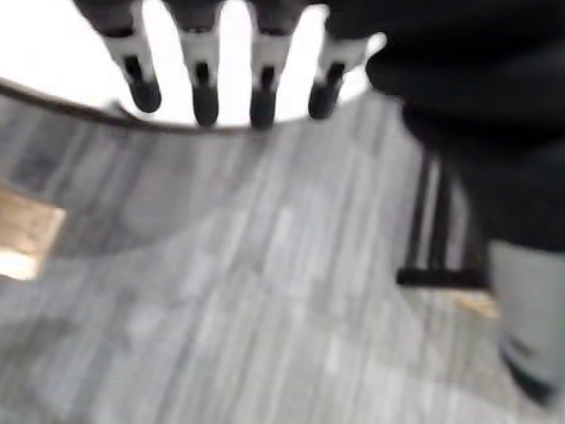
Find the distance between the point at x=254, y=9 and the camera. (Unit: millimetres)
approx. 95 millimetres
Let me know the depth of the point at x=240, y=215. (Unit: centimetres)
approx. 73.0 centimetres
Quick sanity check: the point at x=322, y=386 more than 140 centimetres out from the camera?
nope
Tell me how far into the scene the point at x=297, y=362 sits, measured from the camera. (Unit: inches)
approx. 30.0 inches
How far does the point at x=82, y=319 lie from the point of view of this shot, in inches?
approx. 22.1 inches
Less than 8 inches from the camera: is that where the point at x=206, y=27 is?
yep
